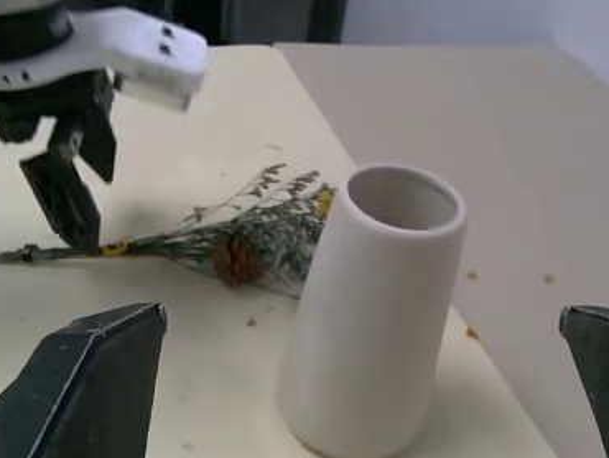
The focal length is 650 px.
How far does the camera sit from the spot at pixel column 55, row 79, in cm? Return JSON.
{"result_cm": 33.7}

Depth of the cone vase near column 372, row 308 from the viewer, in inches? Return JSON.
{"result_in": 10.6}

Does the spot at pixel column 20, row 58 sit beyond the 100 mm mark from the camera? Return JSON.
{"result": true}

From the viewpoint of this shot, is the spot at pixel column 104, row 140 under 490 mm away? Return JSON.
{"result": true}

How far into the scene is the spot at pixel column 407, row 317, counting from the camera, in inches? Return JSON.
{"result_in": 10.7}

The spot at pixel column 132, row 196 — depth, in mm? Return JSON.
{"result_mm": 477}

